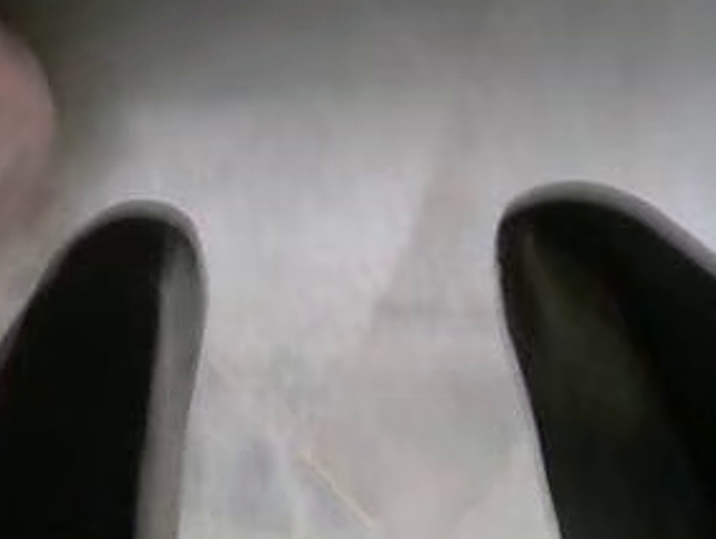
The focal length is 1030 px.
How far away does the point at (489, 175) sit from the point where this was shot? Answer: 24.2 in
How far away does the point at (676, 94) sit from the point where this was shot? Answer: 23.7 in
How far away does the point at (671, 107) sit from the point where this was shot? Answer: 23.7 in
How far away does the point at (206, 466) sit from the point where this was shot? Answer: 24.7 in
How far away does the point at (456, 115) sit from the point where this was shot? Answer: 23.8 in
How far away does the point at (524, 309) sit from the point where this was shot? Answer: 3.9 in
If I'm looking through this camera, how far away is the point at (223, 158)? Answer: 23.9 in
